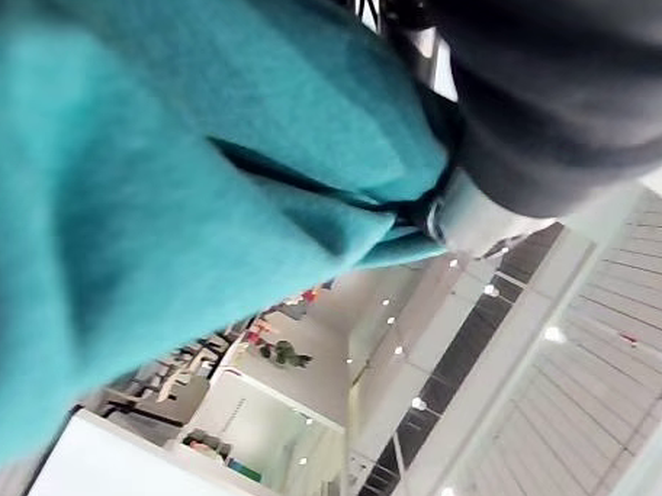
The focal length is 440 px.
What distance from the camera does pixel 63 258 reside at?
0.09 metres

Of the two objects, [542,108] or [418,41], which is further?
[418,41]

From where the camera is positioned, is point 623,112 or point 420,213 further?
point 420,213

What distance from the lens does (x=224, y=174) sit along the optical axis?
91mm

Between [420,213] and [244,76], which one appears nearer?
[244,76]

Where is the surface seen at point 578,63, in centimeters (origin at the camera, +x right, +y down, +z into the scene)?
(5.7, -4.2, 9.4)

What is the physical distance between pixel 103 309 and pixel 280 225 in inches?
1.86

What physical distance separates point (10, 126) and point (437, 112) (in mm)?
96

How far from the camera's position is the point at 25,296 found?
0.318 ft

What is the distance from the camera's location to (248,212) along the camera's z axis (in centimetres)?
10.3

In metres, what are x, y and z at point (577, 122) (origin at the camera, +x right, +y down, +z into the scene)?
(0.064, -0.032, 0.106)

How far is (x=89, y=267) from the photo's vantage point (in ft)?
0.31

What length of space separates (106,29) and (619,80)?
11.4 centimetres

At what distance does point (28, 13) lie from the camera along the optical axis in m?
0.09

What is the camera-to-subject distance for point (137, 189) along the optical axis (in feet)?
0.28

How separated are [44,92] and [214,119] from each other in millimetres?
29

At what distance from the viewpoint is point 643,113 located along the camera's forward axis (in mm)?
102

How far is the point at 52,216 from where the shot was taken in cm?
8.8

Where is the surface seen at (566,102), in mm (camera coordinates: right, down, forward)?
(58, -36, 100)

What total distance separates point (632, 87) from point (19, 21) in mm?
130

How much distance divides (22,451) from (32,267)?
3.11 inches
